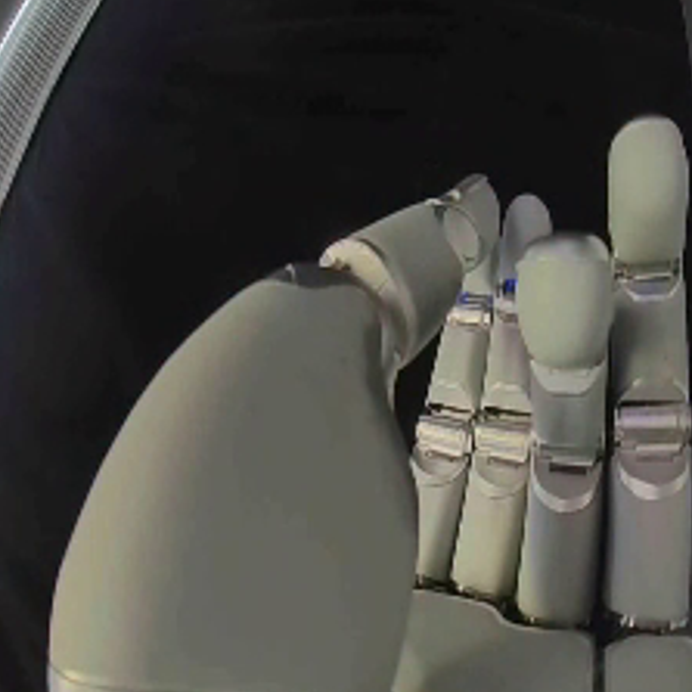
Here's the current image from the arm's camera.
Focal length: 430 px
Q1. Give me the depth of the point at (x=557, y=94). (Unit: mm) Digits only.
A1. 625

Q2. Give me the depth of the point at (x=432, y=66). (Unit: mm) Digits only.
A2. 708

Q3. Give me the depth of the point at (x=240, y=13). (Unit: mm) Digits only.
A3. 908

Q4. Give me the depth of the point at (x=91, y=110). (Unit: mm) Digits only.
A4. 1031

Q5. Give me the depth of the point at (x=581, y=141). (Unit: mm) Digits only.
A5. 598

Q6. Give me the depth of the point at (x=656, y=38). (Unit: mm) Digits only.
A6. 582

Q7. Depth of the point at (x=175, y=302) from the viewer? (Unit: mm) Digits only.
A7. 776

